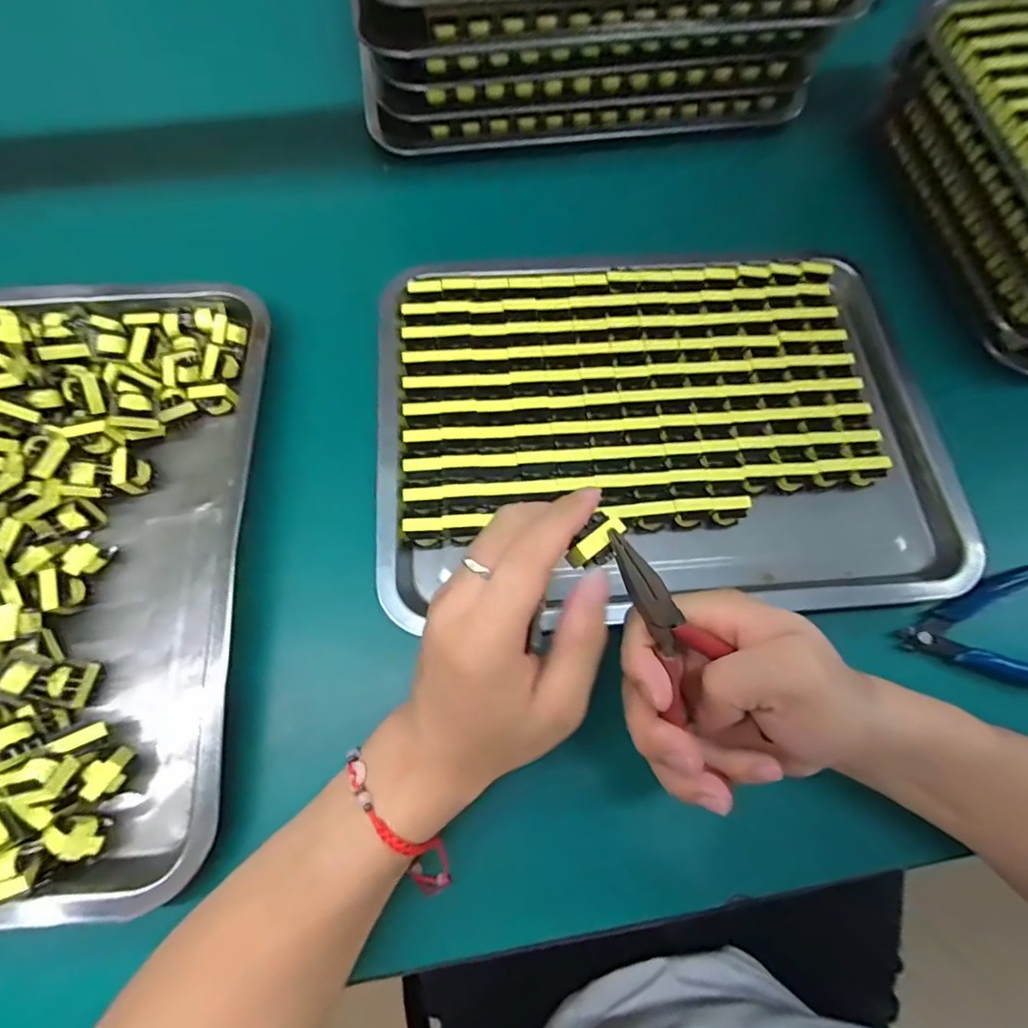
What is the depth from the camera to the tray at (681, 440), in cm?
36.2
